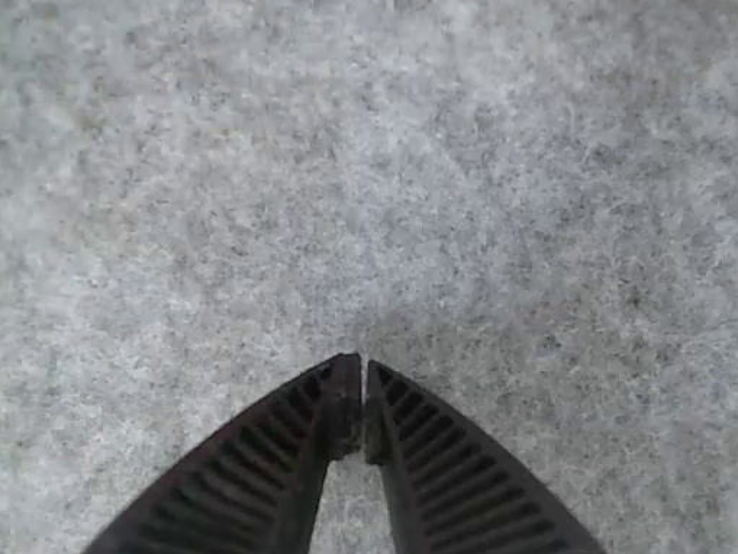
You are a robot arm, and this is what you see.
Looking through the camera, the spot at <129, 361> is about 6 inches away.
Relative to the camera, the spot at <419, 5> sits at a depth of 6 inches.
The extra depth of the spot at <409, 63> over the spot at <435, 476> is 2 inches.
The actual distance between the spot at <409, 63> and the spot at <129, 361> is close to 3 inches.
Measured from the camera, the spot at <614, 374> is 5 inches away.
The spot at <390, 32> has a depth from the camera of 6 inches.
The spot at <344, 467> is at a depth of 5 inches.
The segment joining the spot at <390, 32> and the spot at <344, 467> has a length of 4 inches.
